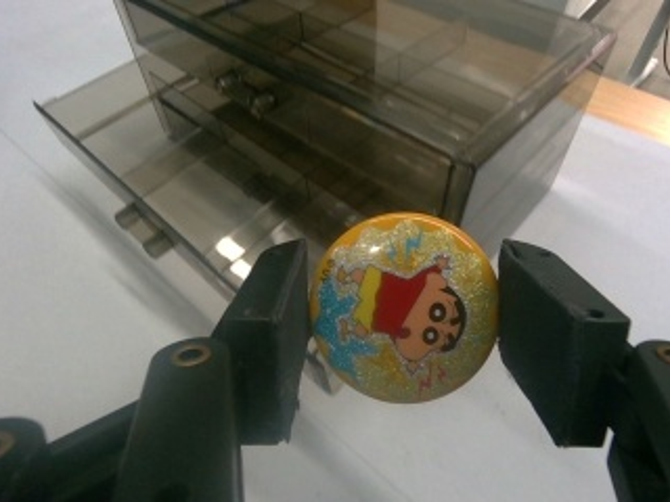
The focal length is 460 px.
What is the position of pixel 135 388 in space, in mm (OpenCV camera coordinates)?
(-92, 64, 217)

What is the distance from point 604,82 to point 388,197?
12.13 inches

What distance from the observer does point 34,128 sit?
34.9 centimetres

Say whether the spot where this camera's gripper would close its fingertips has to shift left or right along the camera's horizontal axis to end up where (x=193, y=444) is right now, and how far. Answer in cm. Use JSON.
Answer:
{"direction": "left", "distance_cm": 3.2}

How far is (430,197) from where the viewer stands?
6.68 inches

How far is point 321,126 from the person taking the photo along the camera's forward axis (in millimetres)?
193

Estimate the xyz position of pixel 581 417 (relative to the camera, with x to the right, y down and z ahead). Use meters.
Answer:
(0.039, 0.026, 0.069)

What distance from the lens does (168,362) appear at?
6.6cm

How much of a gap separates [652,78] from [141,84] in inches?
67.72

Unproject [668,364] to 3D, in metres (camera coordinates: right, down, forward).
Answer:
(0.046, 0.016, 0.060)

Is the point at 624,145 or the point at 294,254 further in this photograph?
the point at 624,145

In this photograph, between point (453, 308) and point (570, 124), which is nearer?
point (453, 308)

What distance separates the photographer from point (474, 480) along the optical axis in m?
0.183

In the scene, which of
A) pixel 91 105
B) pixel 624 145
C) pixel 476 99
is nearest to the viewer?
pixel 476 99

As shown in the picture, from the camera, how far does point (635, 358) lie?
0.063 metres

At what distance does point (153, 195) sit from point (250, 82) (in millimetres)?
119

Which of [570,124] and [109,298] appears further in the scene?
[109,298]

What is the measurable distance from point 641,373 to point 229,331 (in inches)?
2.36

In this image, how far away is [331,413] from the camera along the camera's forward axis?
0.667 feet

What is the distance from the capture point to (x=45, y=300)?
0.822 ft

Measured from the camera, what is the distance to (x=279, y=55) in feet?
0.651

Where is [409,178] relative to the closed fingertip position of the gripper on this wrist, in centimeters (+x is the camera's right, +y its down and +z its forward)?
(1.2, -3.4, 6.0)

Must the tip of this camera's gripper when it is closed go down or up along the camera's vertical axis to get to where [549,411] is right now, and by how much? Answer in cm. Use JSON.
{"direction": "down", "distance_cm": 2.1}

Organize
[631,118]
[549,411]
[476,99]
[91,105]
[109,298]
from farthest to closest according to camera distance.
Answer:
[631,118], [91,105], [109,298], [476,99], [549,411]

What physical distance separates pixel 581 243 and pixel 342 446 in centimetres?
17.5

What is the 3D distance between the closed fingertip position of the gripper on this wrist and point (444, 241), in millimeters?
25

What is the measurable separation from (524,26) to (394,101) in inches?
3.64
